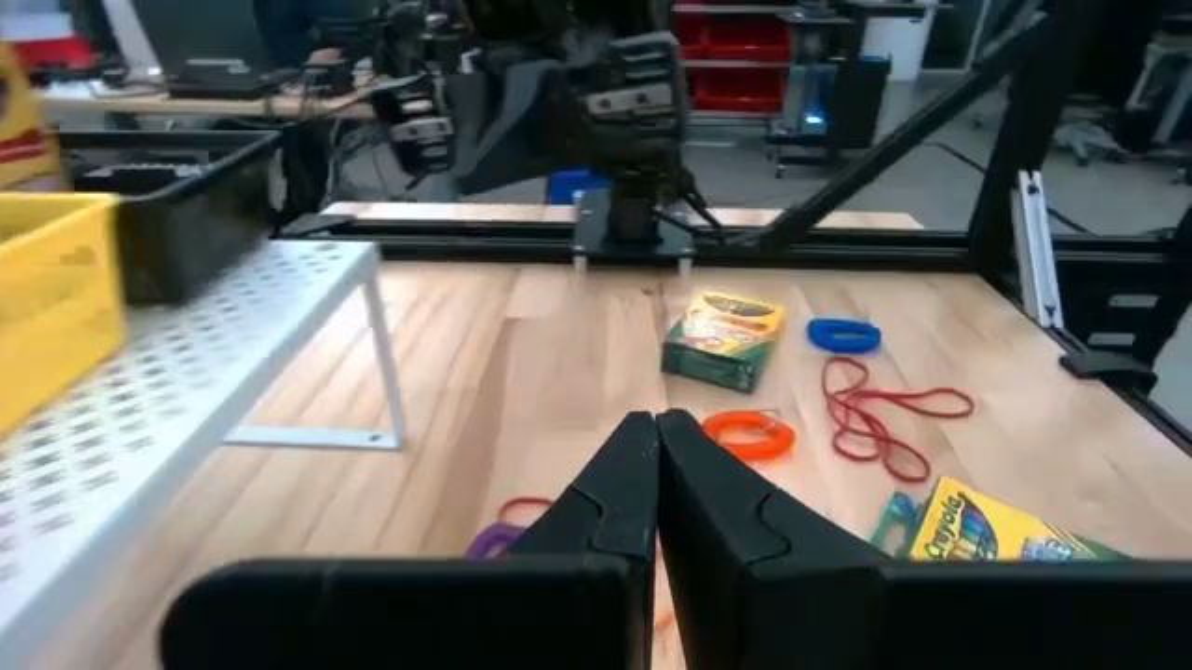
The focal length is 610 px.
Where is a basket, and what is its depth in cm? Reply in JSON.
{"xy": [60, 272], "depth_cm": 19.7}
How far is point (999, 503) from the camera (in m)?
0.316
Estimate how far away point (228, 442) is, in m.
0.393
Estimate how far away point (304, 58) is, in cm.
218.2
